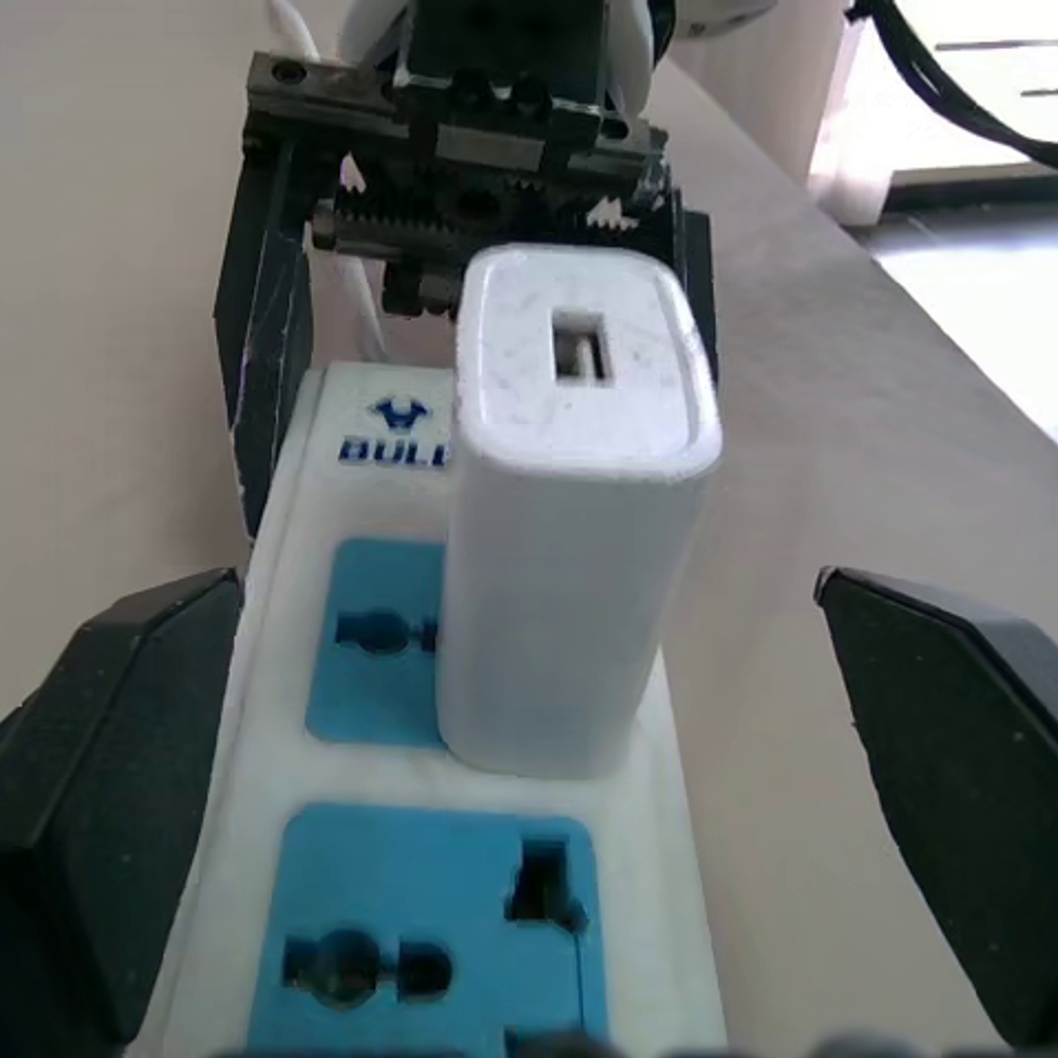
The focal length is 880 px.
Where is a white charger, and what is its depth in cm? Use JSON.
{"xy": [586, 447], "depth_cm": 8.0}
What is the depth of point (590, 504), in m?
0.08
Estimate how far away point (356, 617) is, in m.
0.12
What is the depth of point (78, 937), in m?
0.06
